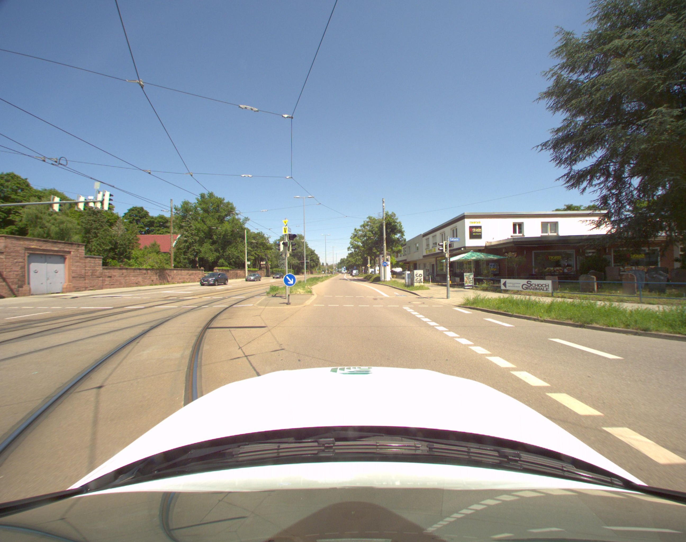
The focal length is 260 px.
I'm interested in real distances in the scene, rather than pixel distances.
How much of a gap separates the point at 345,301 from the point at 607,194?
20340 mm

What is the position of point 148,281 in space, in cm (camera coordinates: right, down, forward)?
(-2163, 128, 2785)

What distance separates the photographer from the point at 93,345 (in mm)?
5801

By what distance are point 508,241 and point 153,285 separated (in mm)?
36196

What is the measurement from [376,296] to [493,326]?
933 cm

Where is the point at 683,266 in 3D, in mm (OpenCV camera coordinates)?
(19215, -196, 14706)

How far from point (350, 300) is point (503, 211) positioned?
20061 millimetres

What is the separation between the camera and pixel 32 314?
10688 millimetres

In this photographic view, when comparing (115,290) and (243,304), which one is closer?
(243,304)

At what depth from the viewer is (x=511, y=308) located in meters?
9.65

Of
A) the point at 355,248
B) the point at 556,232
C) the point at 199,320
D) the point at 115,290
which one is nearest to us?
the point at 199,320

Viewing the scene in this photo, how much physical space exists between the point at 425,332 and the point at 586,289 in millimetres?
11277

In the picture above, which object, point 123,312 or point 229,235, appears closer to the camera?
point 123,312

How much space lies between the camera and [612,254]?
68.7 ft

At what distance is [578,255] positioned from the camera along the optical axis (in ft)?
70.3

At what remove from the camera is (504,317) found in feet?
29.4

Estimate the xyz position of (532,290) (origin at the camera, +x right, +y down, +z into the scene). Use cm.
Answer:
(970, 109, 1349)

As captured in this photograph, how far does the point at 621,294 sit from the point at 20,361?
59.3 feet

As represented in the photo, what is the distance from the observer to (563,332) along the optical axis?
263 inches

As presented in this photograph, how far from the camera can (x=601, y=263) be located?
1708 cm

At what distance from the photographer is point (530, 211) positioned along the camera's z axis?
25.1m

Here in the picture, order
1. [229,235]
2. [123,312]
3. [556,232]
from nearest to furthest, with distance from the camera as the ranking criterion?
[123,312] → [556,232] → [229,235]

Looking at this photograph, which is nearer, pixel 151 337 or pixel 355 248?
pixel 151 337
